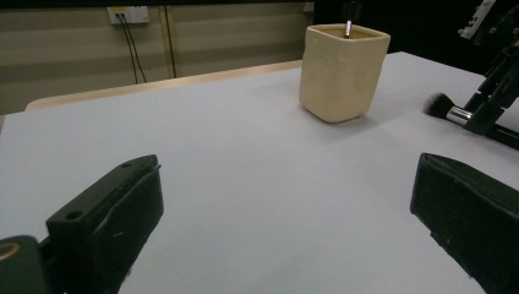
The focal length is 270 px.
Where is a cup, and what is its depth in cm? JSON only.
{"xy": [343, 69], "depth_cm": 30.3}
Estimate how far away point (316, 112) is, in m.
0.355
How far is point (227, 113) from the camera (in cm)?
36.6
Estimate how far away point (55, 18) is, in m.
1.118
